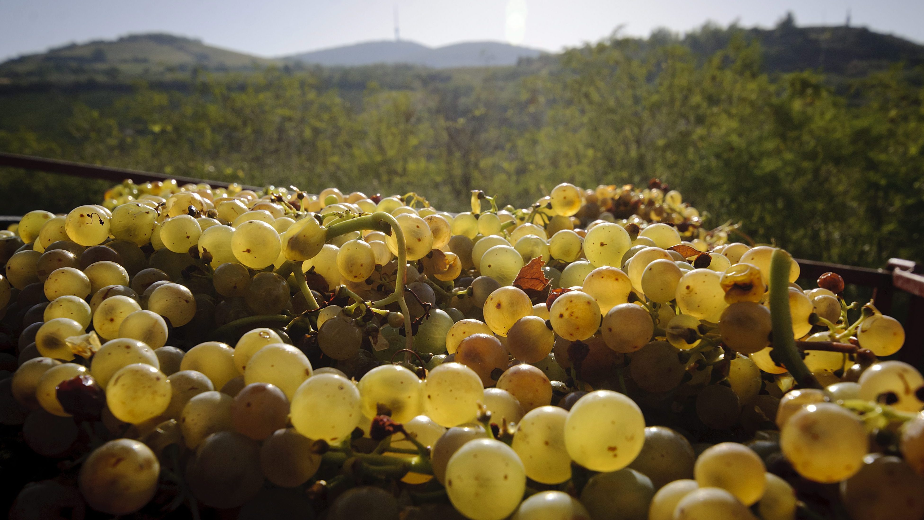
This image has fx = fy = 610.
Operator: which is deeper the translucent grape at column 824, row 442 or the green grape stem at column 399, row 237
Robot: green grape stem
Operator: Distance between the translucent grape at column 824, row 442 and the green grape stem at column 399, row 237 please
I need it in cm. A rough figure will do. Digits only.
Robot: 10
